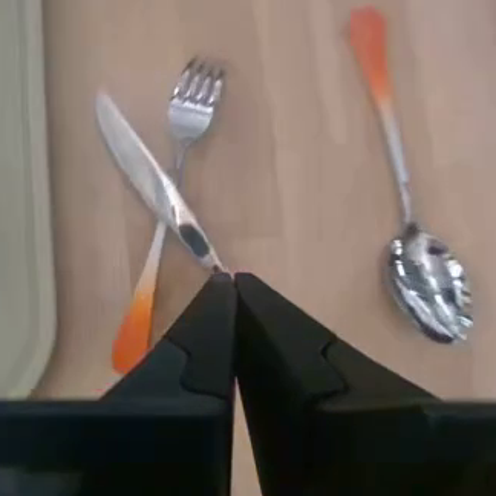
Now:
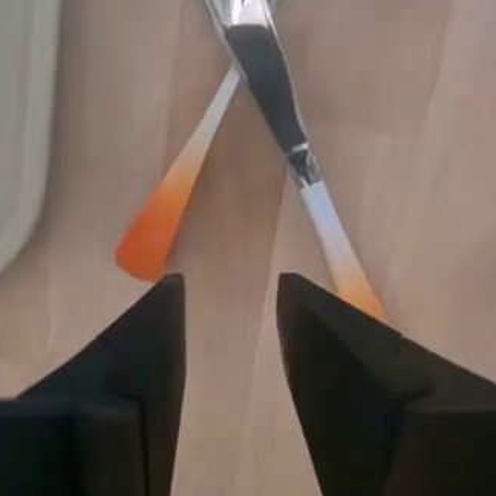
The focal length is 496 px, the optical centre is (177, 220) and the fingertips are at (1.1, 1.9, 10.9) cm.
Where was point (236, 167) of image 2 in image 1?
[177, 279]
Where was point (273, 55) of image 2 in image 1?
[186, 215]
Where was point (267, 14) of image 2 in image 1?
[178, 196]
